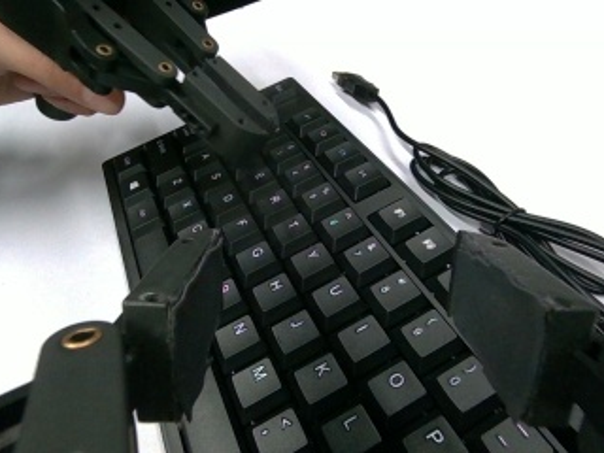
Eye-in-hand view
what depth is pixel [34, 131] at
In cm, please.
30.7 cm

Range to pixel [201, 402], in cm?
13.7 cm

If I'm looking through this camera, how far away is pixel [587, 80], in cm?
23.9 cm

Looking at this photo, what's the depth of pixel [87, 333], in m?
0.064 m

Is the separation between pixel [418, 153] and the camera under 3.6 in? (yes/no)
no

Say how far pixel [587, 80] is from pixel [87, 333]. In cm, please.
28.4 cm

